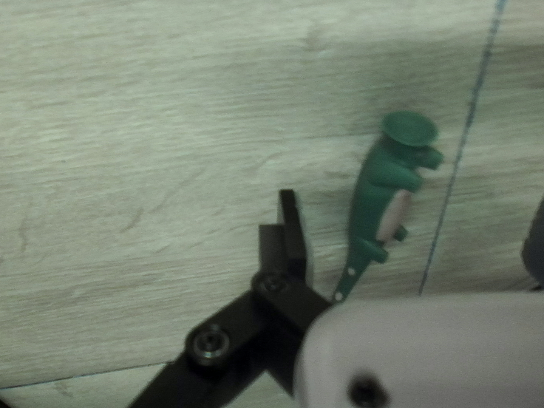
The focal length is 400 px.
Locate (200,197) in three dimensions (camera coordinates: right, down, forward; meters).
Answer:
(-0.034, -0.003, 0.191)

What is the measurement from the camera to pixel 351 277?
23.1cm

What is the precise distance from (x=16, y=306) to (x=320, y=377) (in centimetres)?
21.7

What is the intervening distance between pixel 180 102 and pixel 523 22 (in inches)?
5.26

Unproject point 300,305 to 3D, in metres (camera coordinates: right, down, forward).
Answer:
(0.007, 0.025, 0.101)

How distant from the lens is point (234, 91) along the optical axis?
0.16 metres

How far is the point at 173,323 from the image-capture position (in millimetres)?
258

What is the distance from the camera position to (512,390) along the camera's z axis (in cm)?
6.8

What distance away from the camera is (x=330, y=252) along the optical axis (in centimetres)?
23.3

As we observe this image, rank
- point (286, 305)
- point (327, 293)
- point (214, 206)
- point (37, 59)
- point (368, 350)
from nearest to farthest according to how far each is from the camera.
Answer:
point (368, 350) → point (286, 305) → point (37, 59) → point (214, 206) → point (327, 293)

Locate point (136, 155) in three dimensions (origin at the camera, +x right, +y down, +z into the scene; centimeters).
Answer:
(-5.7, -2.1, 17.0)

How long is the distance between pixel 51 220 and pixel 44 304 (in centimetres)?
6.8

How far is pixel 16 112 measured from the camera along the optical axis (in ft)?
0.49

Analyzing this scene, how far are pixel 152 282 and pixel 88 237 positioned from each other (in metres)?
0.05

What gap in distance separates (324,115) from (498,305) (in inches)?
4.22

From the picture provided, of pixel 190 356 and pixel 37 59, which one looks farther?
pixel 37 59

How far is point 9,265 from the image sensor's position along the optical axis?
0.20 m

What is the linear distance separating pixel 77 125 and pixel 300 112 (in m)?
0.09

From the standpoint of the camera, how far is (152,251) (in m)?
0.21

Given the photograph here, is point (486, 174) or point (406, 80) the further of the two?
point (486, 174)

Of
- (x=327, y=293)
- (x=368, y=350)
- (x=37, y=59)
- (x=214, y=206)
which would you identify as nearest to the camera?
(x=368, y=350)

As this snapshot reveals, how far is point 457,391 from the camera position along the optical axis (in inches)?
2.66

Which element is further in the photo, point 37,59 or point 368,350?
point 37,59
